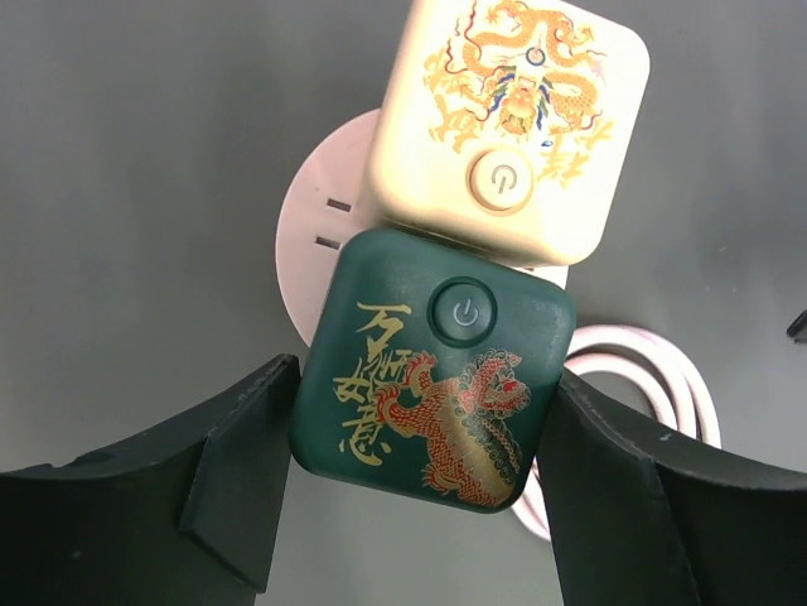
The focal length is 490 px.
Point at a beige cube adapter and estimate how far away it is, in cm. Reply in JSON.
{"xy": [513, 97], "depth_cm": 10.7}
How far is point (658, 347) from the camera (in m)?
0.21
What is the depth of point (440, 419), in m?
0.11
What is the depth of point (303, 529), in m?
0.11
